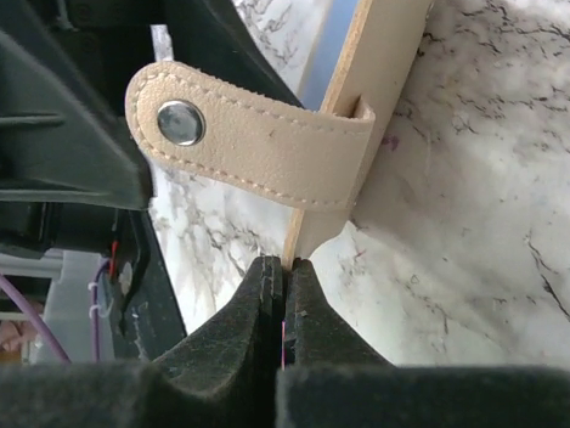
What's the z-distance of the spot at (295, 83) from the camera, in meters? The spot at (295, 83) sits about 0.28 m away.
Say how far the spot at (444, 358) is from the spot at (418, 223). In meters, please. approx 0.05 m
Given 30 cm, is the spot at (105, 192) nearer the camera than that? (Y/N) Y
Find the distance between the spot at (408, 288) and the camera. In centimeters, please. Around 18 cm.
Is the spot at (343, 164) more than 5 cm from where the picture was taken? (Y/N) Y
